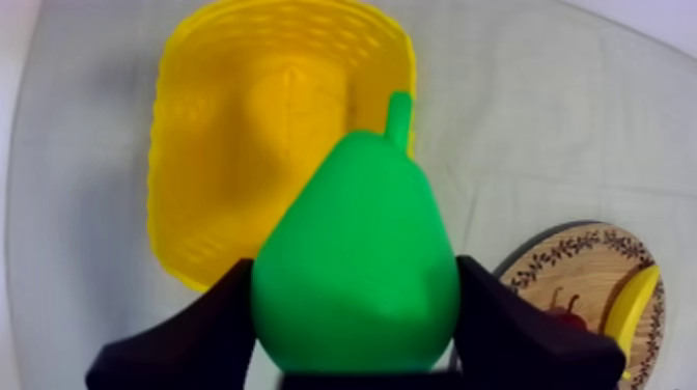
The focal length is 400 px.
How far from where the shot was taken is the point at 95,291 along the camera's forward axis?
37.1 centimetres

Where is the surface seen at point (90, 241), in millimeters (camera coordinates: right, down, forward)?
(-280, 47, 370)

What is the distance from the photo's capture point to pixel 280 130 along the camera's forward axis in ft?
1.253

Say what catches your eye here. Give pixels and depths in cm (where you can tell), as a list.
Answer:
- pear [359,249]
- yellow basket [172,166]: 29.1 cm

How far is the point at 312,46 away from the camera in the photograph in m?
0.353

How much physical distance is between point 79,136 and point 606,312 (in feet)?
2.158

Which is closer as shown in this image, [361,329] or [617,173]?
[361,329]

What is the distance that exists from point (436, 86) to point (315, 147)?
141 millimetres

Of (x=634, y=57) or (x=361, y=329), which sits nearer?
(x=361, y=329)

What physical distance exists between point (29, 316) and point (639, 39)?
0.878 meters

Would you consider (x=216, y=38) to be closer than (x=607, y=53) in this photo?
Yes

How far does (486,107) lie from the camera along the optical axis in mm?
403

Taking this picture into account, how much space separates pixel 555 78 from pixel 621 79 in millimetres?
114

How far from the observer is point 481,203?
1.321 ft

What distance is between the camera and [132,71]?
37.0 centimetres

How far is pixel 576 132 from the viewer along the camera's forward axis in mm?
409

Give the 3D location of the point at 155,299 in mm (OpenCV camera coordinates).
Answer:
(-203, 107, 377)

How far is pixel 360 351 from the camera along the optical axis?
0.100 metres
